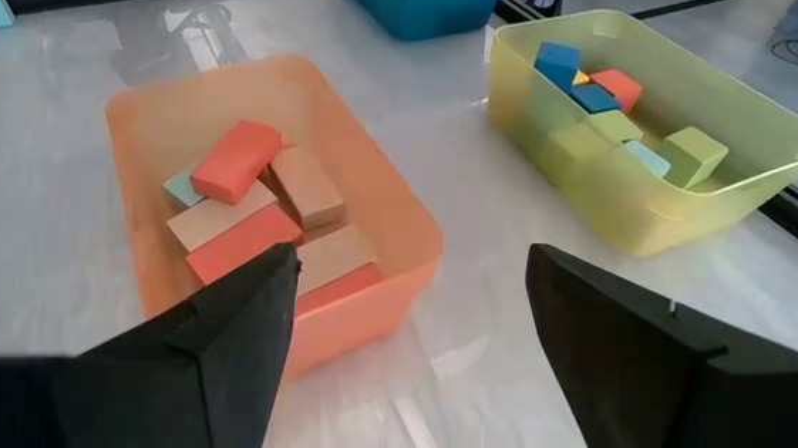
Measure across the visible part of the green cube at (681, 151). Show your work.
Real span ≈ 4.0 cm
Endpoints: (664, 139), (711, 174)
Span in pixels = √((711 - 664)² + (174 - 139)²) = 59 px
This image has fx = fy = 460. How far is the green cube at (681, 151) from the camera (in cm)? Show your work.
Depth = focal length × real span / span in pixels = 460 × 4.0 / 59 = 31.2 cm
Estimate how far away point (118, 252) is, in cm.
27.3
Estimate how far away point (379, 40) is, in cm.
45.8
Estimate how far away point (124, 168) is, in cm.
23.4
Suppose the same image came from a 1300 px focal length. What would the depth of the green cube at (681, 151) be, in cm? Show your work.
Depth = focal length × real span / span in pixels = 1300 × 4.0 / 59 = 88.1 cm
